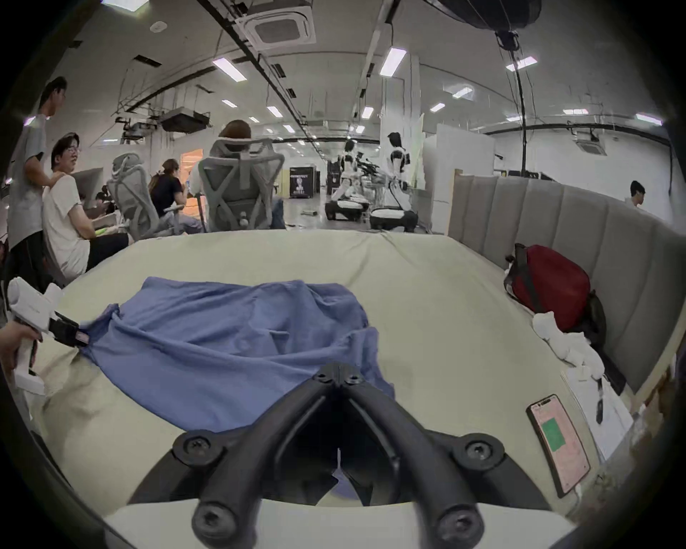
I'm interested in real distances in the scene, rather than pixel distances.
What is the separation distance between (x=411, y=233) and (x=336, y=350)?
0.90 m

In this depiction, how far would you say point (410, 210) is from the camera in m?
2.85

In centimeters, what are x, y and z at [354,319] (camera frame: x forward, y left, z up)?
(33.9, -1.9, -7.6)

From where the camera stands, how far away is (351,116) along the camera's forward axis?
6.43 meters

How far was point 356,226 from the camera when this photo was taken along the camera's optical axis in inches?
134.24

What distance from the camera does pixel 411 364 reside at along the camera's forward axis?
10.71 inches

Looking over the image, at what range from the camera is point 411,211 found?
2810 mm

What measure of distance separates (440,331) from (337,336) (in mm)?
189

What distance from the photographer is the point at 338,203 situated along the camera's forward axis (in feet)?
11.70

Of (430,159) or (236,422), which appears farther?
(430,159)

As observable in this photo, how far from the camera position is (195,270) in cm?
53.7

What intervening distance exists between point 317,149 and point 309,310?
26.683 feet

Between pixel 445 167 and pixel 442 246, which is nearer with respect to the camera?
pixel 442 246

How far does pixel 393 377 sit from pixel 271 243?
696mm

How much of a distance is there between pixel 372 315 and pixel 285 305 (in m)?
0.16

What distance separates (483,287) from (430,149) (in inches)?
129.42

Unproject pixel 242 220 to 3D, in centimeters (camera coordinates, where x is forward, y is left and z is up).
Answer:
(116.9, 64.4, 34.8)

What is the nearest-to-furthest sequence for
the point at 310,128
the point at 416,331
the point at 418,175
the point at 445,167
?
the point at 416,331
the point at 445,167
the point at 418,175
the point at 310,128

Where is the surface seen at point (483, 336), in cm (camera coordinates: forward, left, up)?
(31.5, -26.5, -11.7)

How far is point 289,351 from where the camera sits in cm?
27.4

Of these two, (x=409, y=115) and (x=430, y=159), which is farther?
(x=409, y=115)

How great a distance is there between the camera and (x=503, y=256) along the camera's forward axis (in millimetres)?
602

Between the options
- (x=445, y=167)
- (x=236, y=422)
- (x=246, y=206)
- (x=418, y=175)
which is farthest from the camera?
(x=418, y=175)
